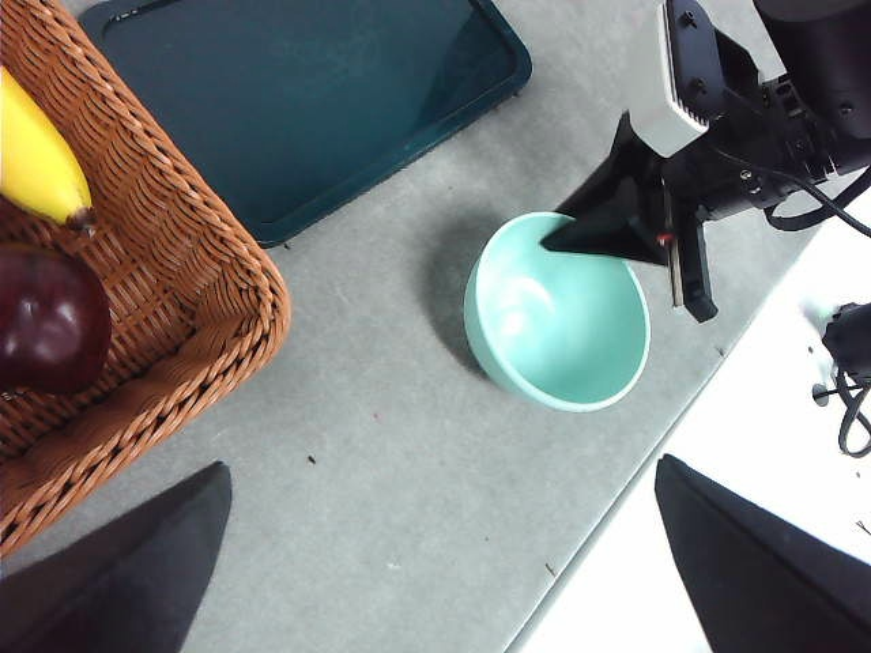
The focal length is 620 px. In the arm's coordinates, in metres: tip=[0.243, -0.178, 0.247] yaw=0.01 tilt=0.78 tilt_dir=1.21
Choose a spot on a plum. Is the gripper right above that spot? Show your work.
Plum: at (46, 316)
Where the gripper would land: (300, 525)
Offset right in the picture ≈ -0.114 m
Offset up in the picture ≈ 0.073 m
Picture right, in the arm's axes = (cos(yaw), sin(yaw)) = (cos(0.01), sin(0.01)) = (1.000, 0.010)
Picture up, in the arm's axes = (-sin(yaw), cos(yaw)) = (-0.010, 1.000)
Move = offset right × picture right + offset up × picture up = -0.114 × (1.000, 0.010) + 0.073 × (-0.010, 1.000) = (-0.115, 0.072) m
Goal = tip + move = (0.243, -0.178) + (-0.115, 0.072) = (0.128, -0.106) m
Distance to move = √((-0.115)² + 0.072²) = 0.136 m
Lined up (within 0.02 m)? 0.136 ≥ 0.02, so no
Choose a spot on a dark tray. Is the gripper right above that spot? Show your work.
Dark tray: at (298, 94)
Where the gripper would land: (300, 525)
Offset right in the picture ≈ -0.024 m
Offset up in the picture ≈ 0.253 m
Picture right, in the arm's axes = (cos(yaw), sin(yaw)) = (cos(0.01), sin(0.01)) = (1.000, 0.010)
Picture up, in the arm's axes = (-sin(yaw), cos(yaw)) = (-0.010, 1.000)
Move = offset right × picture right + offset up × picture up = -0.024 × (1.000, 0.010) + 0.253 × (-0.010, 1.000) = (-0.027, 0.253) m
Goal = tip + move = (0.243, -0.178) + (-0.027, 0.253) = (0.216, 0.075) m
Distance to move = √((-0.027)² + 0.253²) = 0.254 m
Lined up (within 0.02 m)? 0.254 ≥ 0.02, so no
